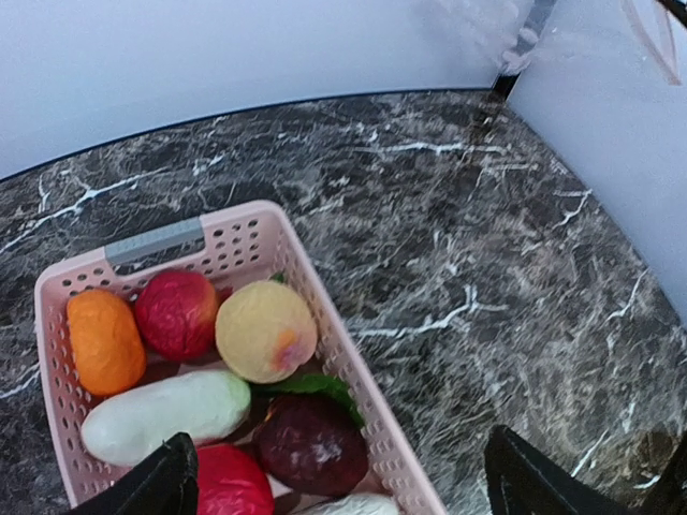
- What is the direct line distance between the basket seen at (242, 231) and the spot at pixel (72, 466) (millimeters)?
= 221
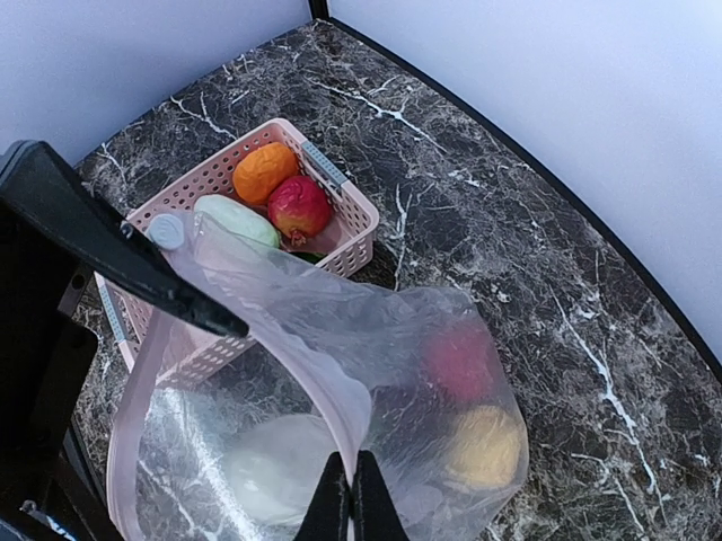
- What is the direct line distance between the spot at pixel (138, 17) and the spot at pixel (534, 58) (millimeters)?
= 639
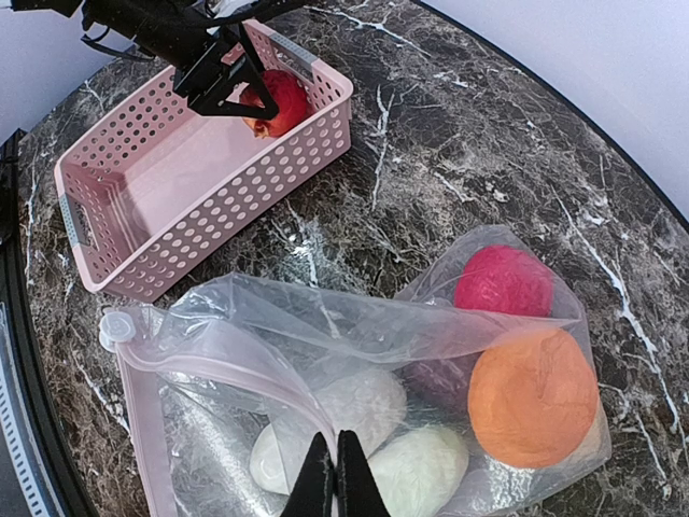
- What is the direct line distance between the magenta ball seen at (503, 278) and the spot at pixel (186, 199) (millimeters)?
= 324
